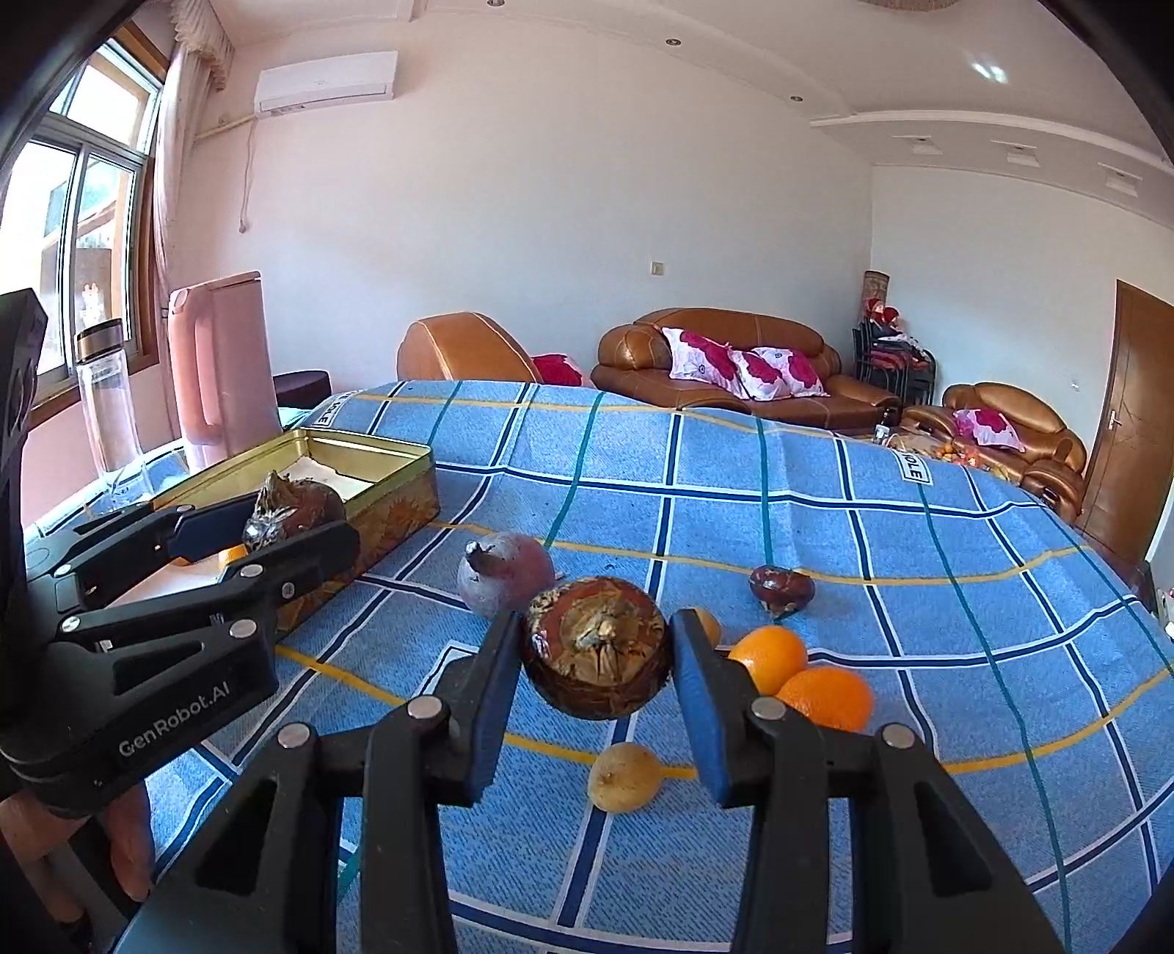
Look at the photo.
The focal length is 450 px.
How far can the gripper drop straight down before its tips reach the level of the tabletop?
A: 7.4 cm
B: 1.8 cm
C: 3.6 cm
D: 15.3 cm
A
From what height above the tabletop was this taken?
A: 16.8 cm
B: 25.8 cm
A
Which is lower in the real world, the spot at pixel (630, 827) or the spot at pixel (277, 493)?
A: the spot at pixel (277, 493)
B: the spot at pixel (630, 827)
B
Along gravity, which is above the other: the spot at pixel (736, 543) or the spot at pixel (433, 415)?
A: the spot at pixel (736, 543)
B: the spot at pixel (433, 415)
B
